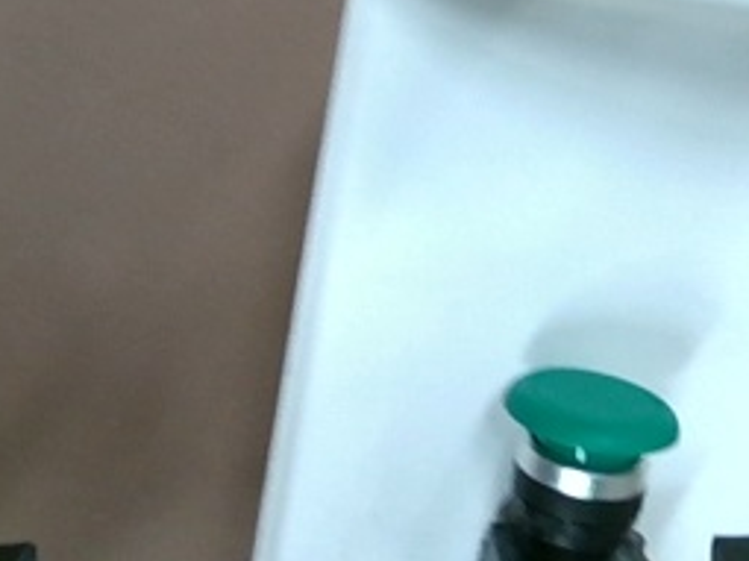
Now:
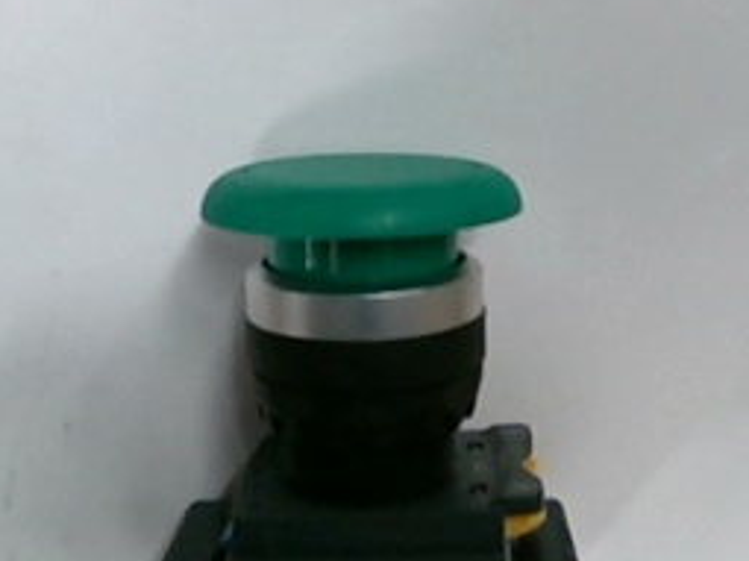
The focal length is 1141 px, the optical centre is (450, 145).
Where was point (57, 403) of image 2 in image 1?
[386, 493]
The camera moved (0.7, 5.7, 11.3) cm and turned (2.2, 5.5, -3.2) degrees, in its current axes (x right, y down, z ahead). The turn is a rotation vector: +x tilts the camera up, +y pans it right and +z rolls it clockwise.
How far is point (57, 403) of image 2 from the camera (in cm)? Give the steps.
Match in image 1: (386, 493)
Lens distortion: small
Corrected for the turn = (386, 493) rotated by (-2.2, -5.5, 3.2) degrees = (253, 538)
Parallax in x = 253 - 57 = 196 px
Pixels from centre = 253 - 450 = -197 px
Depth = (focal length × move right - pixels from centre × move ahead) / parallax = (1141 × 0.7 - (-197) × 11.3) / 196 = (798.7 - (-2226.1)) / 196 = 3024.8 / 196 = 15.4 cm
